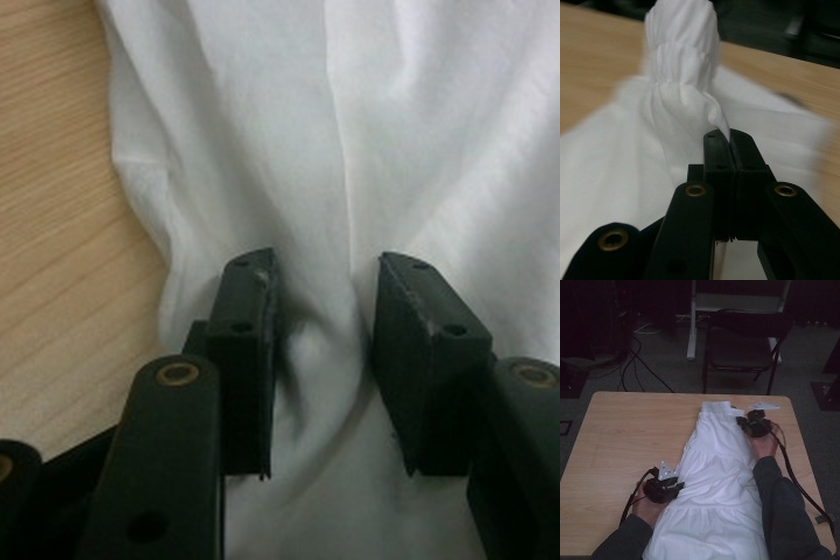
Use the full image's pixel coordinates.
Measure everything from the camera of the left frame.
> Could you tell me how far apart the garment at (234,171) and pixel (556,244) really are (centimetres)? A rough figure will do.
Straight line: 8cm.
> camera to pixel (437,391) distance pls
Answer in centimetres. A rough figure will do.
I'd say 8cm.
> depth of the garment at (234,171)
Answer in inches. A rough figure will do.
Around 4in.
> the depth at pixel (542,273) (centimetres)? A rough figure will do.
It's about 12cm away.
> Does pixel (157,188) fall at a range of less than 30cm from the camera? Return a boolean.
True
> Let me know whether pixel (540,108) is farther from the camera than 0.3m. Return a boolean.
False
